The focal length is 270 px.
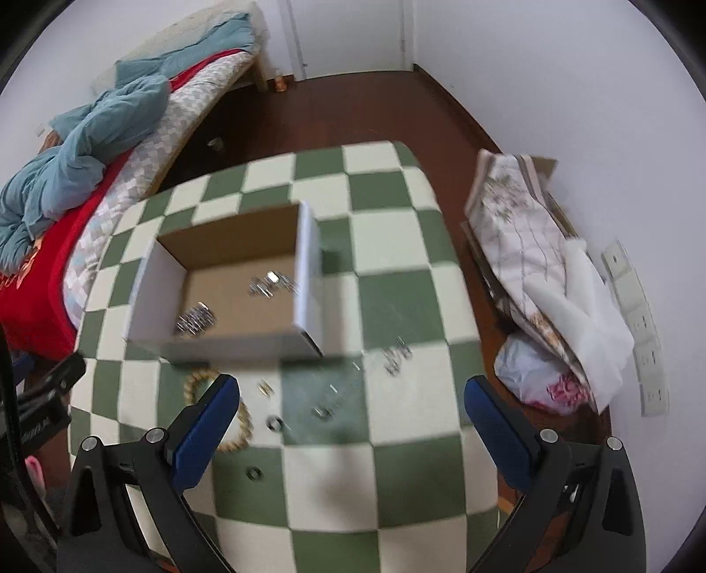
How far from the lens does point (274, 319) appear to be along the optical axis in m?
0.256

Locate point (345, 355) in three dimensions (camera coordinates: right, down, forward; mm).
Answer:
(-5, 50, 236)

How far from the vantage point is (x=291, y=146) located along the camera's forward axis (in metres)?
1.147

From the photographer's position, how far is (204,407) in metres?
0.078

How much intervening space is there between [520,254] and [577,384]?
1.023 feet

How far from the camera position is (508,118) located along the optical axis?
76.3 cm

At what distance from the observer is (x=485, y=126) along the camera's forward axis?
3.186 feet

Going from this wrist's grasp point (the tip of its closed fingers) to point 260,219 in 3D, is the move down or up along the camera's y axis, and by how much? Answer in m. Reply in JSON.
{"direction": "up", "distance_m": 0.112}

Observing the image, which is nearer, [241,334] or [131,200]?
[241,334]

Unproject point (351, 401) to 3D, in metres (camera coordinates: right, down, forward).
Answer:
(0.000, 0.086, 0.218)

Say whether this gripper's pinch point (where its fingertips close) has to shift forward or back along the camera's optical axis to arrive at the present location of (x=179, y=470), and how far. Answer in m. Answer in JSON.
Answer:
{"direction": "back", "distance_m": 0.075}

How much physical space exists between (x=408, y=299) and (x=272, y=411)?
162 mm

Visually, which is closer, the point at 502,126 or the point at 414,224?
the point at 414,224

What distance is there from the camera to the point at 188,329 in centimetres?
25.7

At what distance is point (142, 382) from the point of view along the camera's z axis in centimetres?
23.6

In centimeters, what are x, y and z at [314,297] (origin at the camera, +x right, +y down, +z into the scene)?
(-3.0, -0.2, 22.2)

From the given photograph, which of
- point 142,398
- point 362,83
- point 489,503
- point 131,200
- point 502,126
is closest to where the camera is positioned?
point 489,503

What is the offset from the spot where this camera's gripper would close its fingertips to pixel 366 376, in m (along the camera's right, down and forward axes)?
(0.012, 0.029, 0.097)

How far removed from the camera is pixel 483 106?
2.985 feet

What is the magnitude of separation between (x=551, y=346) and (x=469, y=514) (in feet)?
1.365

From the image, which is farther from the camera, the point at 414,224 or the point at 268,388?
the point at 414,224

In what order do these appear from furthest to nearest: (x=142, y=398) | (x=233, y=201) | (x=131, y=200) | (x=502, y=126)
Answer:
(x=502, y=126), (x=131, y=200), (x=233, y=201), (x=142, y=398)

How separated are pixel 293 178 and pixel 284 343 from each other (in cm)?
25.5

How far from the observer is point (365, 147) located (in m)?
0.368

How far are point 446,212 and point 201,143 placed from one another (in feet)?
4.888

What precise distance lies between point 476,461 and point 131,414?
36.6 cm

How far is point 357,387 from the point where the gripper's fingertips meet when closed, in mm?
102
